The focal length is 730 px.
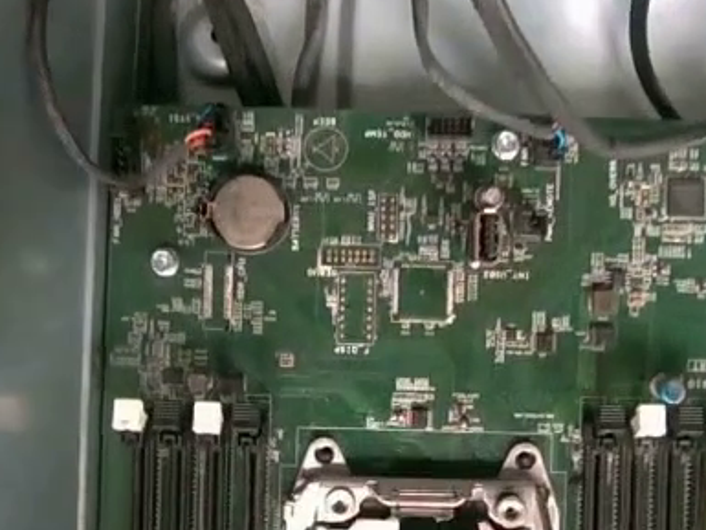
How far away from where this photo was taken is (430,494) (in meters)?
0.196

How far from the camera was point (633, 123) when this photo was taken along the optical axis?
7.89 inches

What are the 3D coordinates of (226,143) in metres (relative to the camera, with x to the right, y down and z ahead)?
(-0.035, -0.034, 0.206)

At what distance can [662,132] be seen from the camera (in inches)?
7.62

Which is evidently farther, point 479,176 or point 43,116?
point 479,176

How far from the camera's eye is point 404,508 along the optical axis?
7.73 inches

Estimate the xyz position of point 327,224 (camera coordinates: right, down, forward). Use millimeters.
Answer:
(-7, -11, 205)

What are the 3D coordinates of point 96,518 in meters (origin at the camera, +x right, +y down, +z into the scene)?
(-0.071, 0.070, 0.205)

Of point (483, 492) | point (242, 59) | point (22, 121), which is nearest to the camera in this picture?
point (22, 121)

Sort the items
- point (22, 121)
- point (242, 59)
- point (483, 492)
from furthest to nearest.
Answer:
point (242, 59)
point (483, 492)
point (22, 121)

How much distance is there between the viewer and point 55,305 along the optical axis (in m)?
0.185

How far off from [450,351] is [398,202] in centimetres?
4.4

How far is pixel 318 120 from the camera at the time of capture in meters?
0.206

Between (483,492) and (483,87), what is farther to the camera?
(483,87)

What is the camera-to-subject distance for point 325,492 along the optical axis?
0.197m

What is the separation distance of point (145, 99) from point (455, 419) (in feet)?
0.425

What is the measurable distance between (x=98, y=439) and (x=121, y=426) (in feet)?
0.068

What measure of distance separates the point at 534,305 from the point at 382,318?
1.68 inches

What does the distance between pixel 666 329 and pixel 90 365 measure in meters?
0.160

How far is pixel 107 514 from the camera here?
20.5cm

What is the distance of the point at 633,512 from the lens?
19.6cm

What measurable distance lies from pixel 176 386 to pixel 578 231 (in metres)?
0.120

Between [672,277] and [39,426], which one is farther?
[672,277]
